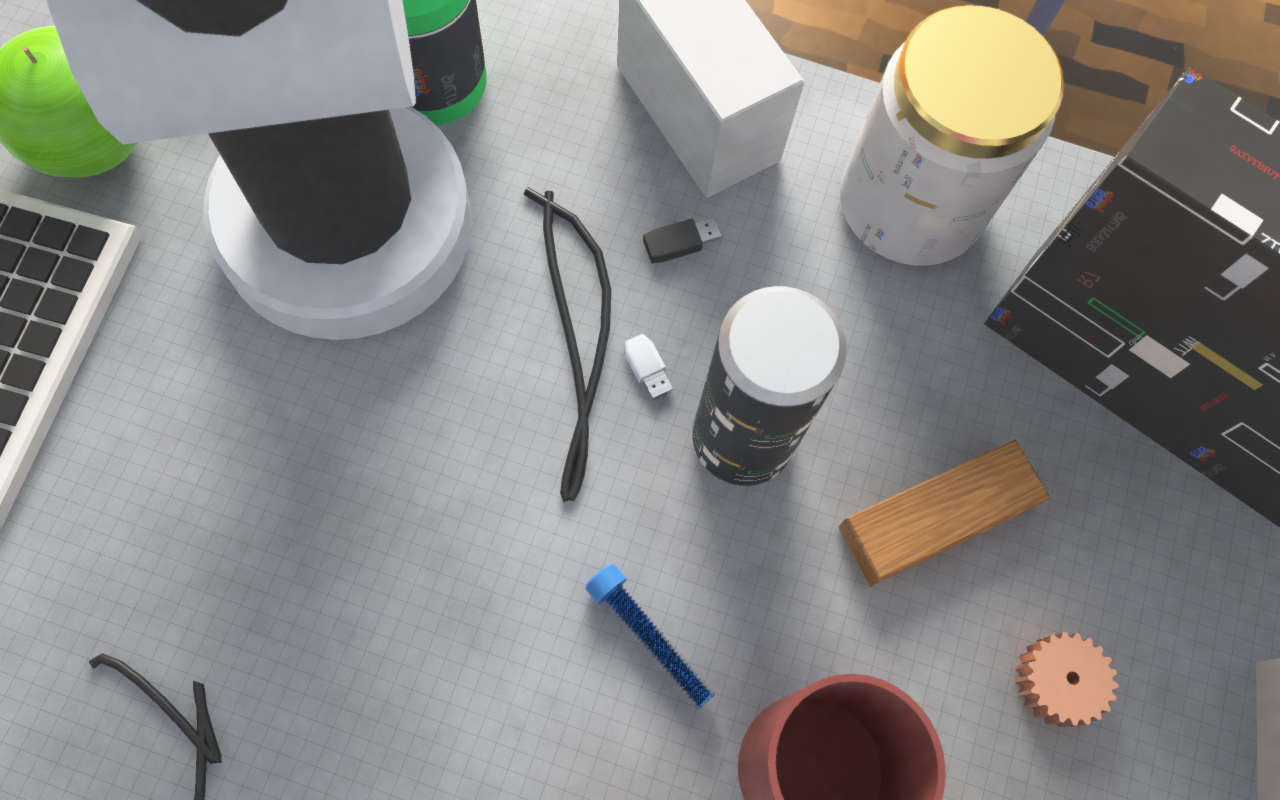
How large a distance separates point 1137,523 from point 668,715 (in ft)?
0.858

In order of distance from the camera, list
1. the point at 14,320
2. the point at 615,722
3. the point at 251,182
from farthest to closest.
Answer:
the point at 14,320 → the point at 615,722 → the point at 251,182

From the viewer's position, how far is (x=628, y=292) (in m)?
0.608

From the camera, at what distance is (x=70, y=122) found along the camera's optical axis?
56.1 centimetres

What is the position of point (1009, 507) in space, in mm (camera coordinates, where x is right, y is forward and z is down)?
(183, 554, 53)

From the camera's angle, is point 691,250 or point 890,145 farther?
point 691,250

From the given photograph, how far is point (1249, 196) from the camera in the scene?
1.458ft

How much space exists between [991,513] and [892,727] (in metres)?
0.125

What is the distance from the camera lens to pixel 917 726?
455 millimetres

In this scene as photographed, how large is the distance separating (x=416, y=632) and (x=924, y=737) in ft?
0.796

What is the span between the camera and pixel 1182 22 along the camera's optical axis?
149.6 cm

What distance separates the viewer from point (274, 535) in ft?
1.823

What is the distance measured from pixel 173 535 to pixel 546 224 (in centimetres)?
25.0

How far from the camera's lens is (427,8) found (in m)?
0.547

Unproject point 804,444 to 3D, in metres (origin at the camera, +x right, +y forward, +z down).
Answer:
(0.086, 0.583, 0.023)

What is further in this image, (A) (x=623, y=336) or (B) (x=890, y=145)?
(A) (x=623, y=336)

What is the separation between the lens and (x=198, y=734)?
0.519 metres
